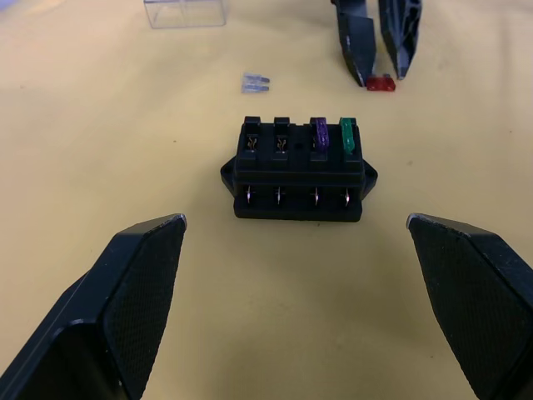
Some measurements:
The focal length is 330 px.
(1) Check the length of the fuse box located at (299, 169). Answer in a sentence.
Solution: Judging from the image, the fuse box located at (299, 169) is about 85 mm long.
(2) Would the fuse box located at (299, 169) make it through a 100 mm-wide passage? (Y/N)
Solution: Y.
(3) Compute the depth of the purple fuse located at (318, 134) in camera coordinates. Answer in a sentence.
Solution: The camera sees the purple fuse located at (318, 134) at a depth of 158 mm.
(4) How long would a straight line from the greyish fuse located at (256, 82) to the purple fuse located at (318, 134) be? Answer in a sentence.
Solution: Between the greyish fuse located at (256, 82) and the purple fuse located at (318, 134), the distance is 101 mm.
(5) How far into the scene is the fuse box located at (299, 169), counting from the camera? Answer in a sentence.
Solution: Looking through the camera, the fuse box located at (299, 169) is about 155 mm away.
